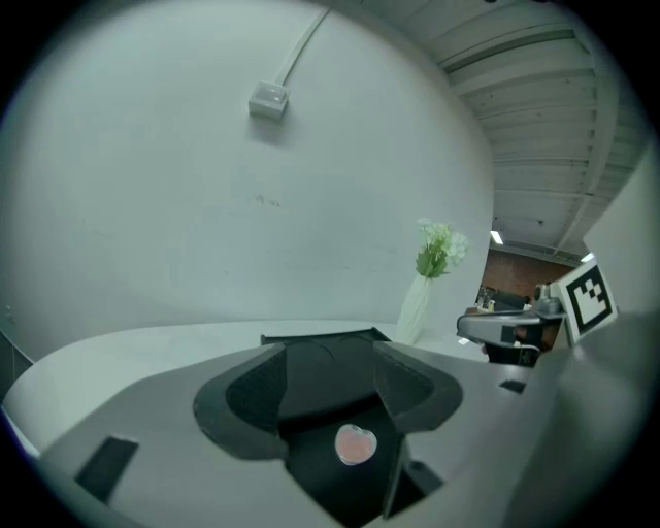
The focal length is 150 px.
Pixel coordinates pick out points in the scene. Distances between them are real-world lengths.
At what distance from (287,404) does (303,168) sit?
0.49m

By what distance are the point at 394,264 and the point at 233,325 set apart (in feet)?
1.90

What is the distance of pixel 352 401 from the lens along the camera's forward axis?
0.16m

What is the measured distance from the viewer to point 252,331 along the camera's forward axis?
0.35m

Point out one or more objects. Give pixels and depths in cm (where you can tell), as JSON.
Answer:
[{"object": "box", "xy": [319, 337], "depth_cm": 28.1}, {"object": "compact", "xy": [356, 442]}]

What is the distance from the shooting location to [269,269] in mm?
403

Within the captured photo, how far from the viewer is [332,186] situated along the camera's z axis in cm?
42.5

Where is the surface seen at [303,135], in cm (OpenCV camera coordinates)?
(-7.2, -36.5, 35.9)

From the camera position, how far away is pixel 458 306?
3.328 feet

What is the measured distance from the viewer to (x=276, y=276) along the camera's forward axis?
0.41 m

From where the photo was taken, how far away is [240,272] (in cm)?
37.3

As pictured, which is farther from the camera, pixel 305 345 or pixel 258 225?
pixel 258 225

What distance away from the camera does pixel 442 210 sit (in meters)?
0.68

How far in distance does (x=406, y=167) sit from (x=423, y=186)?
0.412 ft

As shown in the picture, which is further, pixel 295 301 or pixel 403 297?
pixel 403 297

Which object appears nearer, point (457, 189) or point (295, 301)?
point (295, 301)

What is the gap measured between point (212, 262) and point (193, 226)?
0.10 metres

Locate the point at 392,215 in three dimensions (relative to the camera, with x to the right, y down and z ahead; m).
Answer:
(0.232, -0.187, 0.536)
